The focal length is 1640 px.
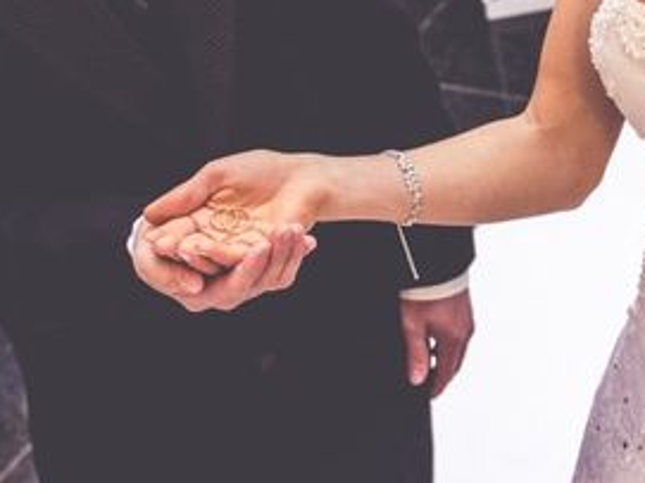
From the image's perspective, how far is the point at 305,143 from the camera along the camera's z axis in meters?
2.27

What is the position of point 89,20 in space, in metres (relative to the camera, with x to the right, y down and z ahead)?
(-0.29, -0.28, 2.05)

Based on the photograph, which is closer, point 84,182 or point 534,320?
point 84,182

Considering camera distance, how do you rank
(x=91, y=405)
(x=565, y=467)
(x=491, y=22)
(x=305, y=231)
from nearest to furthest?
1. (x=305, y=231)
2. (x=91, y=405)
3. (x=565, y=467)
4. (x=491, y=22)

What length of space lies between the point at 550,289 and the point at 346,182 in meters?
2.01

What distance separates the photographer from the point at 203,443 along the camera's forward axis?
7.74ft

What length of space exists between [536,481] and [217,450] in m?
1.34

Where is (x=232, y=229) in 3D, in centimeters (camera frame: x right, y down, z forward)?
(-11, -1, 192)

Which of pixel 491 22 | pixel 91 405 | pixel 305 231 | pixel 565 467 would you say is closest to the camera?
pixel 305 231

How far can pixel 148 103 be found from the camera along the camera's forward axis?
2.10m

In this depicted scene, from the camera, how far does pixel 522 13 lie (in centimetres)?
488

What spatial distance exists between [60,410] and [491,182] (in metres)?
0.73

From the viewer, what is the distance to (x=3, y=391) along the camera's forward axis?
4.08m

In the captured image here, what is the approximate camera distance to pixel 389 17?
88.5 inches

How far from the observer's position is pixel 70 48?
6.72 ft

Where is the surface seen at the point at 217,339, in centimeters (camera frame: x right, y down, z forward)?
(-15, 14, 229)

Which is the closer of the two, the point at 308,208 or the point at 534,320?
the point at 308,208

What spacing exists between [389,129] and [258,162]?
36 centimetres

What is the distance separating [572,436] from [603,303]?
0.42 metres

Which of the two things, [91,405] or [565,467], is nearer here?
[91,405]

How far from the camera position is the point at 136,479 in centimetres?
239

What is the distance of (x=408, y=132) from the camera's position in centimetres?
230

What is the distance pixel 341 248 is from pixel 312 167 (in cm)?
32
